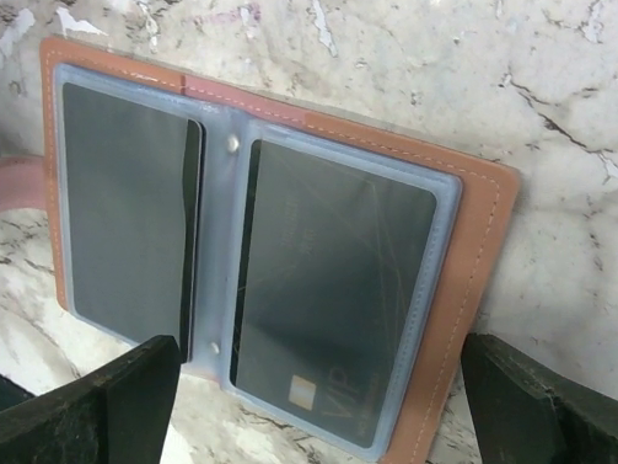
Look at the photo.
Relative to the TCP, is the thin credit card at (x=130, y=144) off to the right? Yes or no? No.
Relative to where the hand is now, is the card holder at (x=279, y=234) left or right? Left.
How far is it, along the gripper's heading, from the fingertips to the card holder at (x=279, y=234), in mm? Approx. 28 mm.
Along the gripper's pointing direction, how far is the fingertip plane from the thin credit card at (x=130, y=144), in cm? Approx. 5.9 cm.
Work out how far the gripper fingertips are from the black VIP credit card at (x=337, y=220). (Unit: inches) Approx. 1.4 in.
